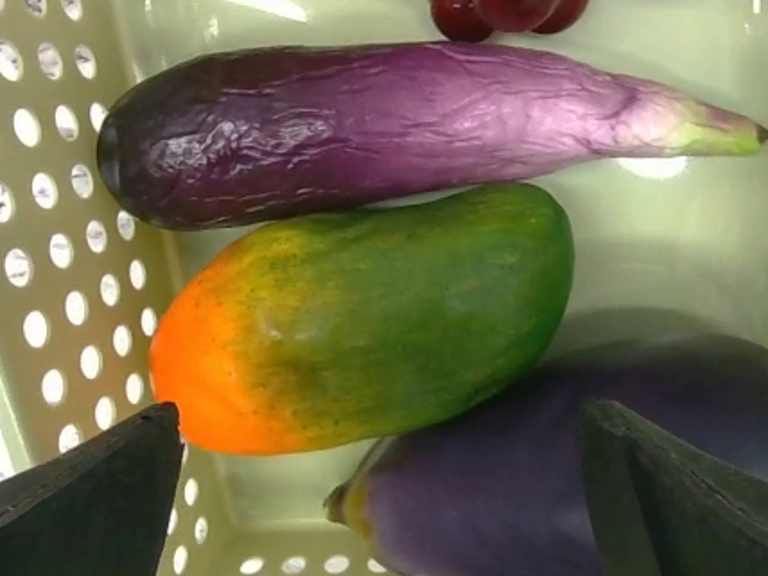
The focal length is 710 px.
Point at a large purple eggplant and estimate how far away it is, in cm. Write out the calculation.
Position in the image: (246, 137)
Edge pixels: (97, 157), (646, 80)
Apparent span = √((646 − 97)² + (157 − 80)²) = 554 px
Actual span ≈ 14.2 cm
Distance from the camera = focal length × actual span ÷ apparent span = 710 × 14.2 ÷ 554 = 18.2 cm
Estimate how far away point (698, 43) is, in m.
0.191
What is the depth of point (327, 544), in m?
0.243
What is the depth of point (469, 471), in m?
0.182
